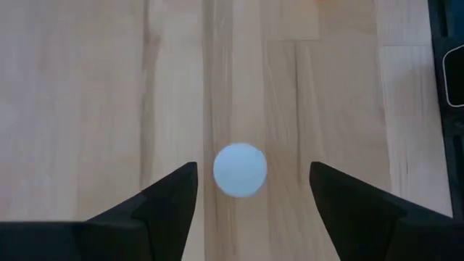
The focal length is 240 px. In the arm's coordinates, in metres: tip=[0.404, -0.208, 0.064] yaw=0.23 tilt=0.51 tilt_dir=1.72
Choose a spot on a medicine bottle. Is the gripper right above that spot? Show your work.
Medicine bottle: at (239, 168)
Where the gripper would land: (254, 173)
Offset right in the picture ≈ -0.007 m
Offset up in the picture ≈ 0.003 m
Picture right, in the arm's axes = (cos(yaw), sin(yaw)) = (cos(0.23), sin(0.23)) = (0.974, 0.228)
Picture up, in the arm's axes = (-sin(yaw), cos(yaw)) = (-0.228, 0.974)
Move = offset right * picture right + offset up * picture up = -0.007 * (0.974, 0.228) + 0.003 * (-0.228, 0.974) = (-0.008, 0.001) m
New position = tip + move = (0.404, -0.208) + (-0.008, 0.001) = (0.396, -0.207) m
Length of the move = sqrt((-0.008)^2 + 0.001^2) = 0.008 m
Lined up (within 0.02 m)? 0.008 < 0.02, so yes
